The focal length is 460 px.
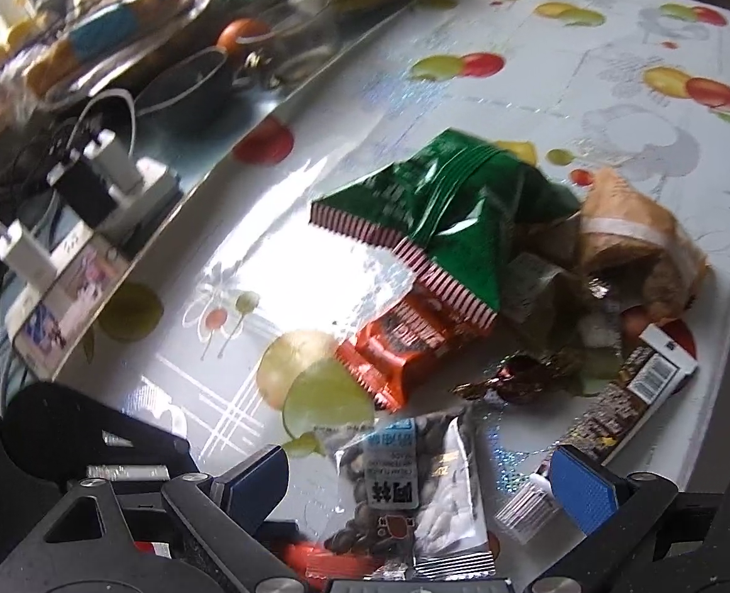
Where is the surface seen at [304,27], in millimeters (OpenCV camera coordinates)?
(-67, -269, 412)

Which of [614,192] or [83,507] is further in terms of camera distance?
[614,192]

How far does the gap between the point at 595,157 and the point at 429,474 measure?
25.1 cm

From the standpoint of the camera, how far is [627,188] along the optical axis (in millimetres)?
220

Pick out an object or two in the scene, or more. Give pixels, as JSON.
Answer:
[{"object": "clear nut packet", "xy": [411, 505]}]

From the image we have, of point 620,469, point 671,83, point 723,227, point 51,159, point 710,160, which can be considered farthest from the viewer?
point 51,159

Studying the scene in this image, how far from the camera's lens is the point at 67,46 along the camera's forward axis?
0.503 metres

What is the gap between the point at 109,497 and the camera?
0.251 feet

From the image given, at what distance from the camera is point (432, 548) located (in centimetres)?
17.8

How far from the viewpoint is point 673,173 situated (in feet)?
0.903

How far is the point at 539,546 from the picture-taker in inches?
7.06

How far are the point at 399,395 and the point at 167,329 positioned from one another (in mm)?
190

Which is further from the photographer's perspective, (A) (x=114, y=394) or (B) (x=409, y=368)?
(A) (x=114, y=394)

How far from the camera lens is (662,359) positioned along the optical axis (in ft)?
0.663

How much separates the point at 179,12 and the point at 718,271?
2.454 feet

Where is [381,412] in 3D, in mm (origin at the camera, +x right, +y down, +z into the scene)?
(8, 61, 241)

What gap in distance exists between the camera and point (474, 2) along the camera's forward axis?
0.508m
